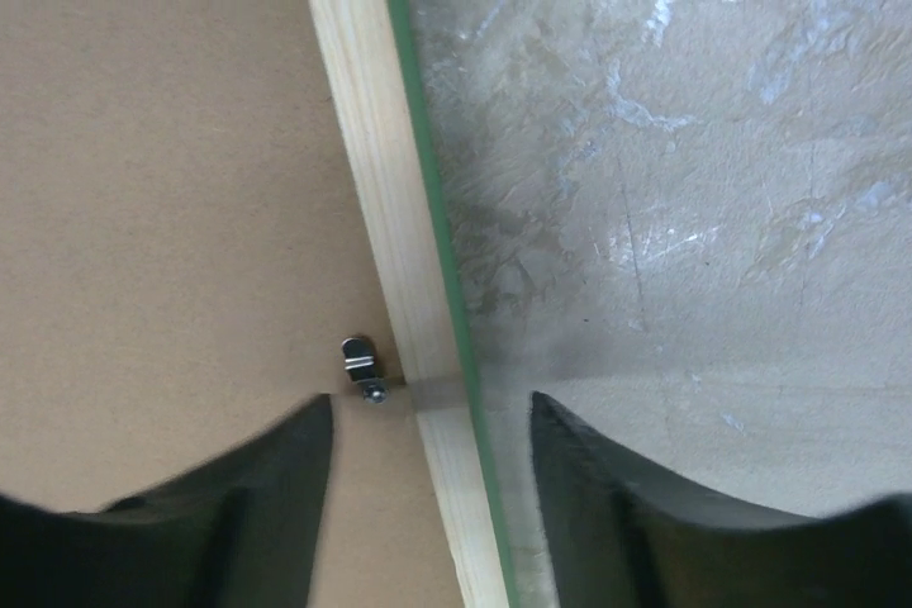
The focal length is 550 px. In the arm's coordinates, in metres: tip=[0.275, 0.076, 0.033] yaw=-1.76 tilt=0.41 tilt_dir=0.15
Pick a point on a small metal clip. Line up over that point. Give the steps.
Small metal clip: pixel (360, 364)
Spot straight below the gripper: (432, 408)
Error right in the image: about -0.024 m
Error up in the image: about 0.004 m
Image right, in the arm's axes = (cos(yaw), sin(yaw)) = (cos(-1.76), sin(-1.76)) = (-0.188, -0.982)
Image up, in the arm's axes = (-sin(yaw), cos(yaw)) = (0.982, -0.188)
Move = error right * image right + error up * image up = -0.024 * (-0.188, -0.982) + 0.004 * (0.982, -0.188) = (0.008, 0.023) m
Target = tip + move = (0.275, 0.076) + (0.008, 0.023) = (0.283, 0.099) m
Distance to move = sqrt(0.008^2 + 0.023^2) = 0.024 m
Lined up to begin with (within 0.02 m)? 0.024 >= 0.02, so no
